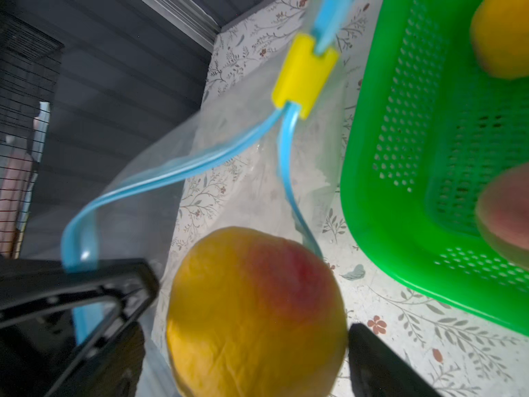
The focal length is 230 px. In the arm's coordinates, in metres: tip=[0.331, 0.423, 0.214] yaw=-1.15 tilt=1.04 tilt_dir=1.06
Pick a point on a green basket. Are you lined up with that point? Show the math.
Green basket: pixel (446, 124)
Spot straight below the gripper: (250, 335)
Gap right in the picture ≈ 0.070 m
Gap up in the picture ≈ 0.149 m
Picture right, in the arm's axes = (cos(yaw), sin(yaw)) = (cos(-1.15), sin(-1.15)) = (0.408, -0.913)
Picture up, in the arm's axes = (-sin(yaw), cos(yaw)) = (0.913, 0.408)
Move = gap right * picture right + gap up * picture up = 0.070 * (0.408, -0.913) + 0.149 * (0.913, 0.408) = (0.165, -0.003) m
Target = tip + move = (0.331, 0.423) + (0.165, -0.003) = (0.496, 0.420) m
Length of the move = sqrt(0.165^2 + (-0.003)^2) = 0.165 m
Lined up (within 0.02 m)? 0.165 >= 0.02, so no
